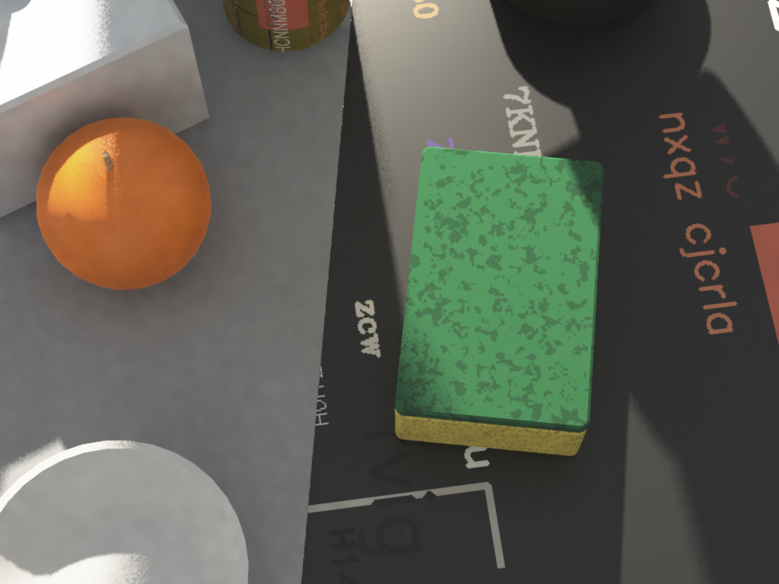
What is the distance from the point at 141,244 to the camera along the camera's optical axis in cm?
54.3

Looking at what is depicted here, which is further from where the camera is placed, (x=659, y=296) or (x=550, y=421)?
(x=659, y=296)

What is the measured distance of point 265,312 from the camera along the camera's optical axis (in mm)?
584

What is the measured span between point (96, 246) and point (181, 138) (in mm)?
87

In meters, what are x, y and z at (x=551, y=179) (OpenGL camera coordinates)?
(0.060, 0.042, -0.565)

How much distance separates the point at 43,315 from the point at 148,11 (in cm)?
12.5

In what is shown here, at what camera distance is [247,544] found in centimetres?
55.0

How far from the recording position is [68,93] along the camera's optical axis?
548 millimetres

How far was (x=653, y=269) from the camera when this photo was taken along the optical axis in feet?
1.938

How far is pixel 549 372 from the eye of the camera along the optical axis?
0.537 meters

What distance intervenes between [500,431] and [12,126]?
0.207 meters

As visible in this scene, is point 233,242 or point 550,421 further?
point 233,242

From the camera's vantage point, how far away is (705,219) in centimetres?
59.9

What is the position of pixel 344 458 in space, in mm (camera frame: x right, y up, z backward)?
(-17, -62, -562)

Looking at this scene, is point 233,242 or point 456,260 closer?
point 456,260

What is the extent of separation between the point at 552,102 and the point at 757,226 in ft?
0.316

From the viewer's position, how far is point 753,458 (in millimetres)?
562

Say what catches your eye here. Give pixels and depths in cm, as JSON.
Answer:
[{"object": "sponge", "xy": [500, 302], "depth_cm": 54.7}]
